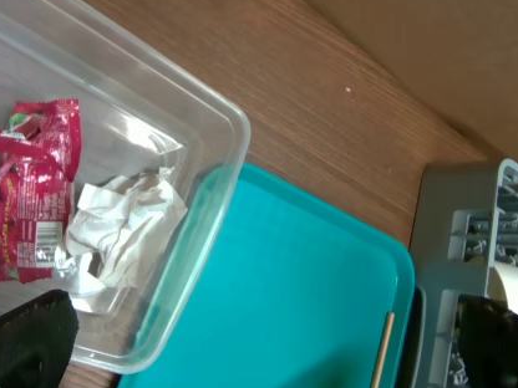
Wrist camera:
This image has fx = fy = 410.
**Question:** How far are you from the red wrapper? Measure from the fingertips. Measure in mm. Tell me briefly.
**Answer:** Something like 257 millimetres.

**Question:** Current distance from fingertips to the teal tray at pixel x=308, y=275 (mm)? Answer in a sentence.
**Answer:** It measures 346 millimetres.

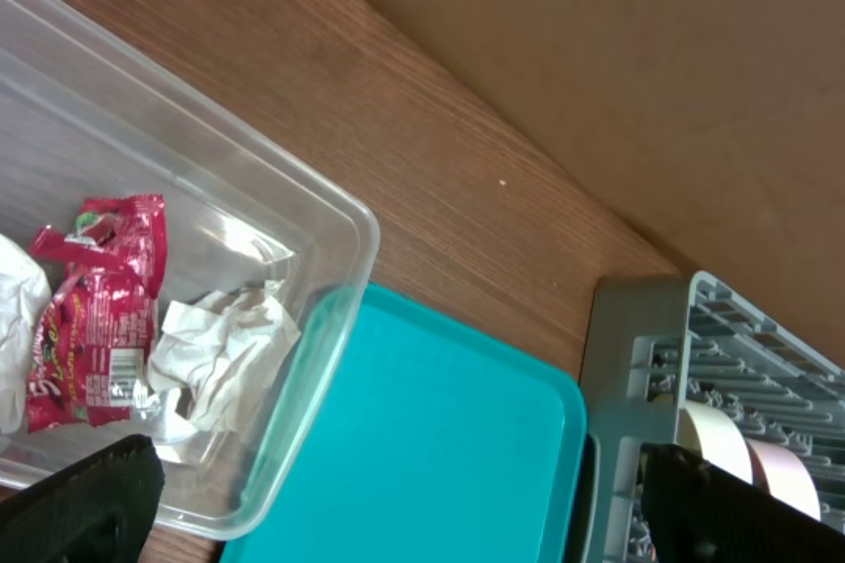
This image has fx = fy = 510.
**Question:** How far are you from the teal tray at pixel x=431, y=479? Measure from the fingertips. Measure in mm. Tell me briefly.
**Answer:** Something like 341 millimetres.

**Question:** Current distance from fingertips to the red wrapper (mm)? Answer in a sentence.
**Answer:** It measures 256 millimetres.

